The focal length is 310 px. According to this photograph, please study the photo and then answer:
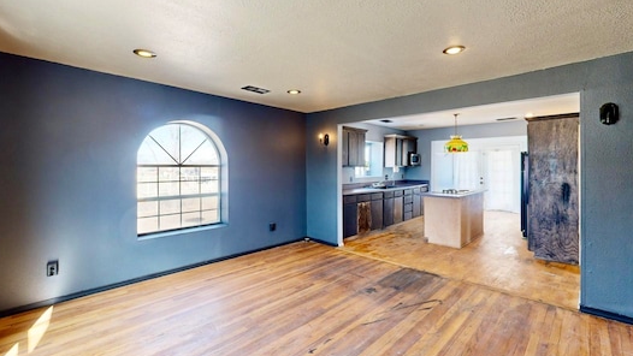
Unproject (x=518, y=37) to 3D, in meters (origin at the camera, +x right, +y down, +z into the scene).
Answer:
(1.55, -1.08, 2.36)

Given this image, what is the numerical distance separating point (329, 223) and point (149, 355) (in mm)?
3431

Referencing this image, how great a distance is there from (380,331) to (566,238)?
3.48m

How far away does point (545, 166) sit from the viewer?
14.7ft

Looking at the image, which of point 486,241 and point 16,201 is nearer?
point 16,201

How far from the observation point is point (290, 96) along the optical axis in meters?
4.31

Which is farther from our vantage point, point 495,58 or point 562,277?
point 562,277

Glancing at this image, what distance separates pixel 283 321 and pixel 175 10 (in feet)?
8.38

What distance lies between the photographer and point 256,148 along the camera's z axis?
4.79m

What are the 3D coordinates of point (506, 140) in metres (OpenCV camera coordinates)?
(4.91, -1.00, 8.05)

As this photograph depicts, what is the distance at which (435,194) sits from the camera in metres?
5.59

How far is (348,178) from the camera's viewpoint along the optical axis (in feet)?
22.7

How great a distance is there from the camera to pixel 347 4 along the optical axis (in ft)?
6.04

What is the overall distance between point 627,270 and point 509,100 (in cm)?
183

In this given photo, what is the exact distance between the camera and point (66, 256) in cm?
304

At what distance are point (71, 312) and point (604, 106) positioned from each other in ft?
17.0

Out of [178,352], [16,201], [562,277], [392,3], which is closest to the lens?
[392,3]

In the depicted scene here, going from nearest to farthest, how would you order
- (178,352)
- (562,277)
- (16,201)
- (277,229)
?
(178,352), (16,201), (562,277), (277,229)

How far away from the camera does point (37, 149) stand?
2.85 meters

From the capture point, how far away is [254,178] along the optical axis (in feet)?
15.7

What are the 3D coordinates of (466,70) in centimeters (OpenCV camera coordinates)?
(153, -111, 314)

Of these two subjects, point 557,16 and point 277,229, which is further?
point 277,229

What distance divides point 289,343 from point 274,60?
2.42 m
